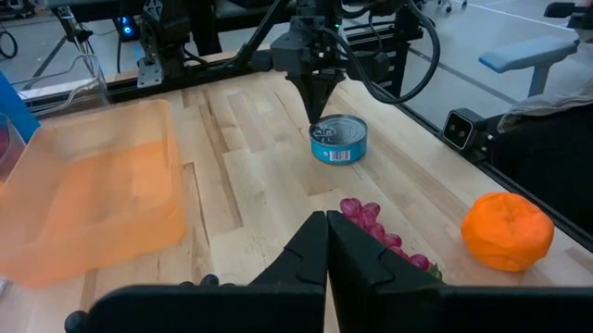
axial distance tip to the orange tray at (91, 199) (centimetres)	27.5
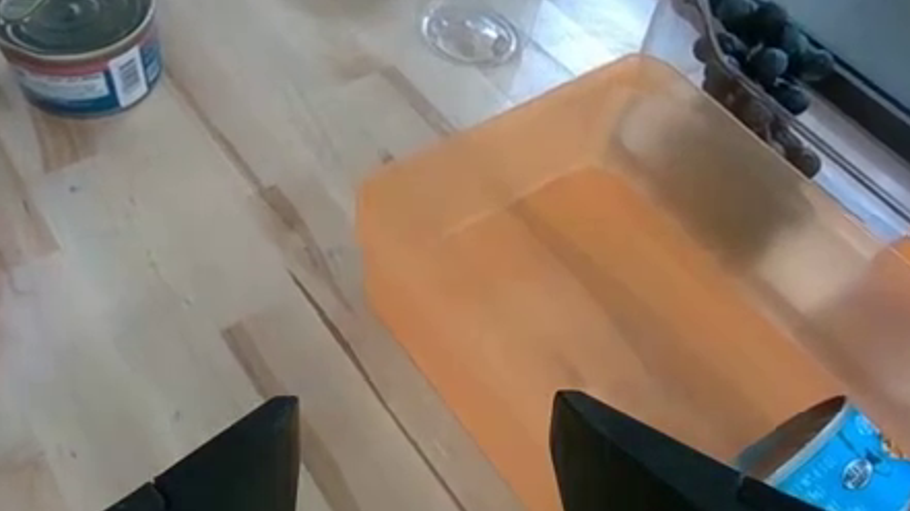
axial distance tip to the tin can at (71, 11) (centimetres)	28.7
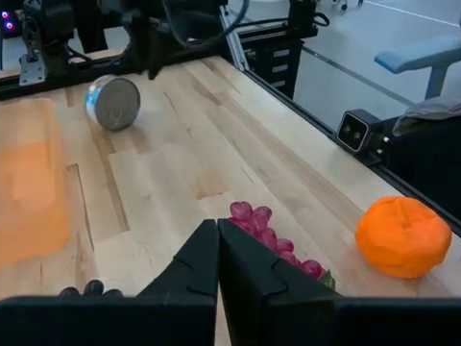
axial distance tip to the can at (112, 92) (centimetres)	39.7
